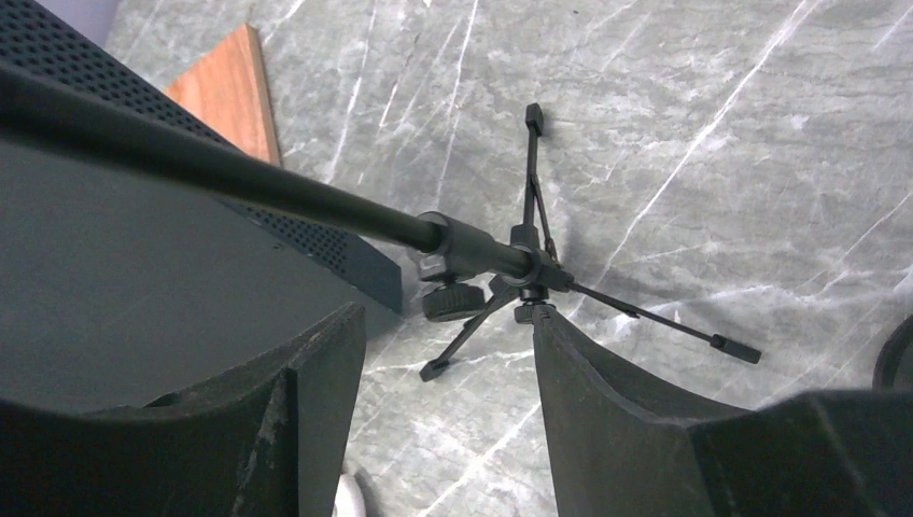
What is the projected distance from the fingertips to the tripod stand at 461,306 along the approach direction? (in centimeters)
1.0 cm
